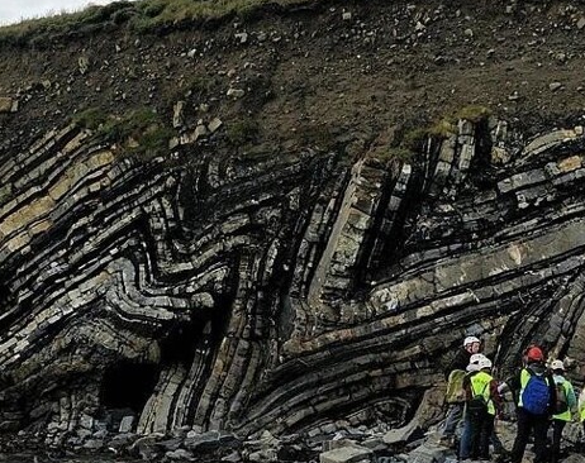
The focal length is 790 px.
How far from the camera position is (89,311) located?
16.1 metres

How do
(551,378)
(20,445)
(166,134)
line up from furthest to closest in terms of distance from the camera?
1. (166,134)
2. (20,445)
3. (551,378)

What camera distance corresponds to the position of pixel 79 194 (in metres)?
17.2

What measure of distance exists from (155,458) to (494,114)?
31.6 ft

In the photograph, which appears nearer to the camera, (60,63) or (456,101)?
(456,101)

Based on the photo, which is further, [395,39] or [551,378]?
[395,39]

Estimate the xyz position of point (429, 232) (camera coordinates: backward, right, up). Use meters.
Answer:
(-15.26, 2.69, -0.01)

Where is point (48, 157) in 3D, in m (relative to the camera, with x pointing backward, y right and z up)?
(-17.93, -5.41, 1.63)

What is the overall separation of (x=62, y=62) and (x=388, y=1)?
8263mm

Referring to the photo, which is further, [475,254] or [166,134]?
[166,134]

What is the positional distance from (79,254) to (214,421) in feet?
15.0

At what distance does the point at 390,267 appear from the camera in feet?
49.8

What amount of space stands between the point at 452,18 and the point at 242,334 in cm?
884

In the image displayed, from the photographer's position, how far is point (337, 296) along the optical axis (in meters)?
14.9

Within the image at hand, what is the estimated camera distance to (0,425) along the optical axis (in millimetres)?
16062

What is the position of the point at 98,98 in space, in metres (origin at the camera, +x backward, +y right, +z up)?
(-19.29, -4.63, 3.17)

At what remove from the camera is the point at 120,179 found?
17.1 metres

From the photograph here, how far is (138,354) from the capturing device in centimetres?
1584

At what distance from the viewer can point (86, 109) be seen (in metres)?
19.0

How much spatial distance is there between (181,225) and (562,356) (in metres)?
8.07

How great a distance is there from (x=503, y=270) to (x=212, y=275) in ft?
18.8

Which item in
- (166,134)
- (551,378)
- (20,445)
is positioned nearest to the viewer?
(551,378)

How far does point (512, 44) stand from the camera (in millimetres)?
17632
